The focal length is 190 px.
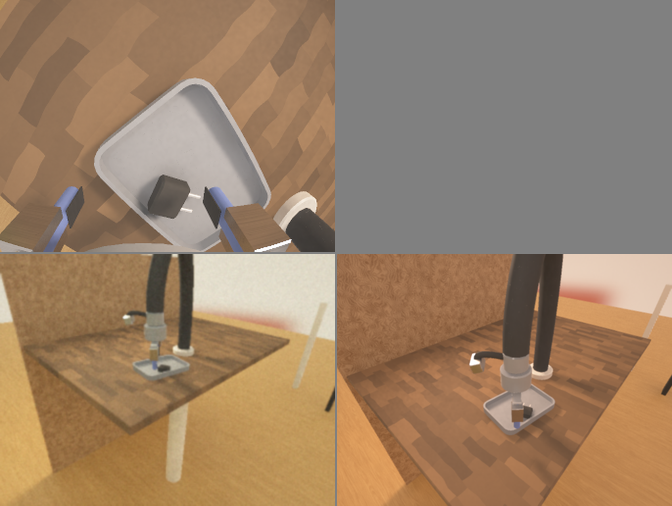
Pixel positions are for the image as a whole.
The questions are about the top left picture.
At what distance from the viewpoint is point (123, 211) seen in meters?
0.20

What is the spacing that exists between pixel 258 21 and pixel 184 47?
0.306ft

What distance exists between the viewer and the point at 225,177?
20.1cm

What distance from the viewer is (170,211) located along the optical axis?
0.18m

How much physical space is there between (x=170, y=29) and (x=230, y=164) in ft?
0.49

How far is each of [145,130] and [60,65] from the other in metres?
0.10

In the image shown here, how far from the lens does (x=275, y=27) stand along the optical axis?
0.579ft

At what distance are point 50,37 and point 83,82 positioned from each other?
0.191ft

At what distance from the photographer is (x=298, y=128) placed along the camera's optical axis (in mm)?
209

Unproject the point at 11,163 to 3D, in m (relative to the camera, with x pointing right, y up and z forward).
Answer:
(-0.175, -0.041, 0.162)

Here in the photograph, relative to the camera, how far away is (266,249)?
2.72 inches

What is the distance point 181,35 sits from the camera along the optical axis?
0.541 ft

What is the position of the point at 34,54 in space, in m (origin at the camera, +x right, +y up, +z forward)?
(-0.127, 0.072, 0.145)

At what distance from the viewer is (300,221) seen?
205 mm

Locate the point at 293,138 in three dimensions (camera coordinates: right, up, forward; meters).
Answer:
(0.163, -0.014, 0.211)

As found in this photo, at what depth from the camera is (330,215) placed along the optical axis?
11.07 inches
